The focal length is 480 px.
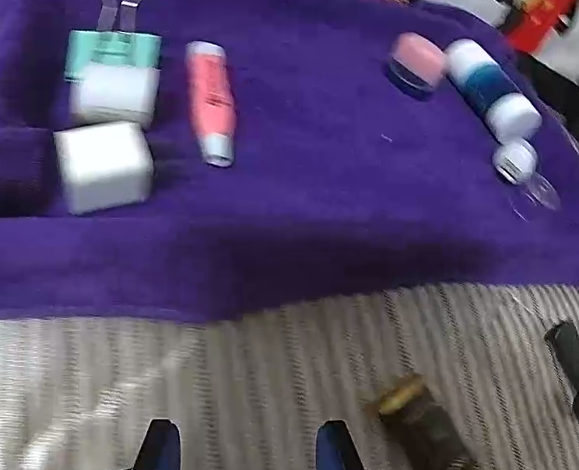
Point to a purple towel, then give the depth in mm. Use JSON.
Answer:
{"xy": [318, 240], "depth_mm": 156}

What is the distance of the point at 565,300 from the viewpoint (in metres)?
0.236

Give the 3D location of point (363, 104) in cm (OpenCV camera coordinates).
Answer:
(4.4, -7.7, 27.1)

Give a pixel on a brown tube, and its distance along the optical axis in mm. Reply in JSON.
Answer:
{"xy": [439, 461], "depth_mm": 149}

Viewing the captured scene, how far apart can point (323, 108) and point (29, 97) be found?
0.490 feet

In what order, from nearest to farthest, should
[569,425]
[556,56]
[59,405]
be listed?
[59,405], [569,425], [556,56]

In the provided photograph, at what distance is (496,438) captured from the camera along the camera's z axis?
0.172 meters

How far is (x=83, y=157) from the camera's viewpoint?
0.156 meters

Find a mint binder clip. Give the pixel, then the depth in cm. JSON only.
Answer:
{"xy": [116, 49], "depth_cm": 21.5}

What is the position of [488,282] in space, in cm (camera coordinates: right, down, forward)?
(9.8, 2.1, 22.0)

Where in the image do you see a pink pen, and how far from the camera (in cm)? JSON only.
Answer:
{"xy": [209, 103], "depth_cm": 21.2}

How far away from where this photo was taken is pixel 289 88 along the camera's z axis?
257 mm

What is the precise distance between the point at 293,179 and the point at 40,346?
0.127 metres

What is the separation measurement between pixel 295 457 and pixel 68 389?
0.257ft

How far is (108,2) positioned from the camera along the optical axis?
0.212 m

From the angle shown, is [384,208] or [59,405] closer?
[59,405]

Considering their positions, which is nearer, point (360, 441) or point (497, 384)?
point (360, 441)

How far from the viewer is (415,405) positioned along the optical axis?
6.29 inches

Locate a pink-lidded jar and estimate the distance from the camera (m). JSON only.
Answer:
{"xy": [415, 64], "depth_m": 0.280}

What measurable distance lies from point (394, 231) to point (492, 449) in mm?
98

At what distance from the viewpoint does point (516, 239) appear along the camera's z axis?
0.624 feet

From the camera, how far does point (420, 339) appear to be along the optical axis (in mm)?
189
